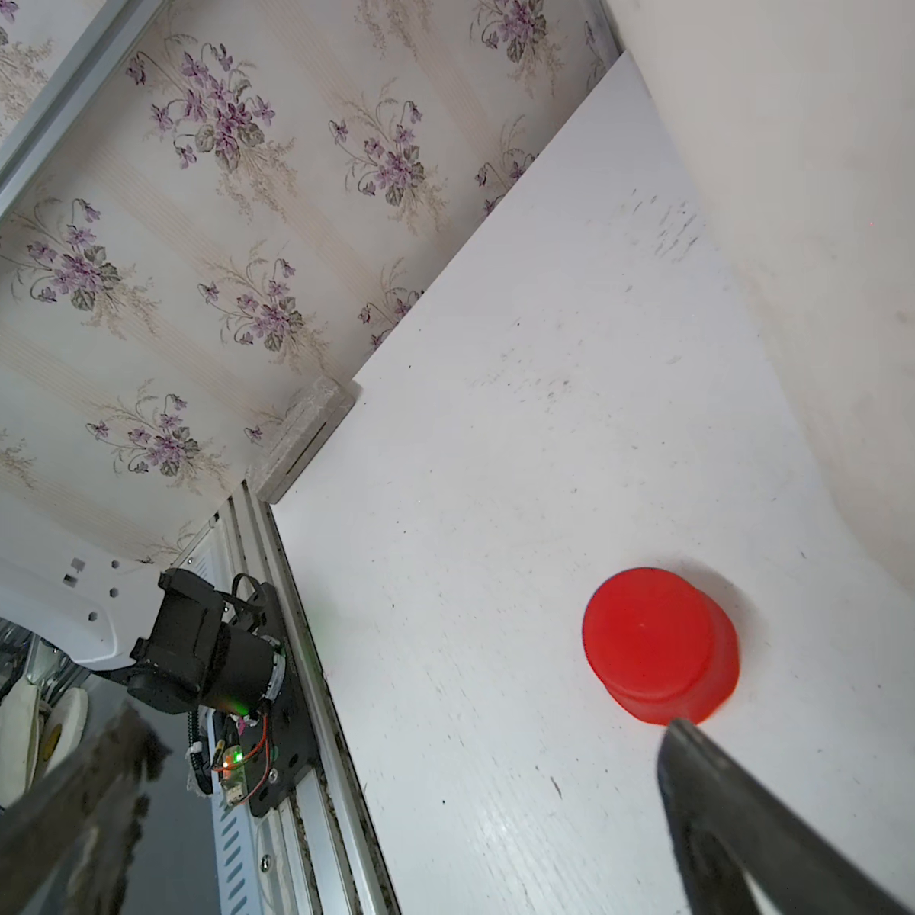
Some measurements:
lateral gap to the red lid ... right by 12.8 cm
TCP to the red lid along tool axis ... 12.3 cm
